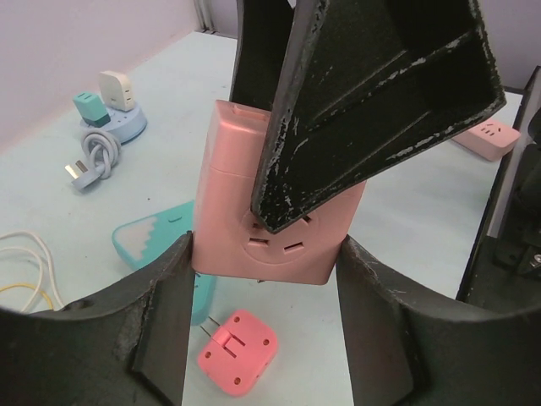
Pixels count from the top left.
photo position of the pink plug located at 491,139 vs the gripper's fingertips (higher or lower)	Higher.
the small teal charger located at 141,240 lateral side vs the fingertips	Left.
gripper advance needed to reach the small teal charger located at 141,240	4.5in.
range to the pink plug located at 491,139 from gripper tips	15.8in.
